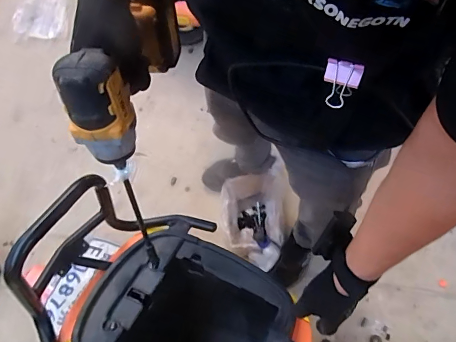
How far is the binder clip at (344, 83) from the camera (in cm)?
32.9
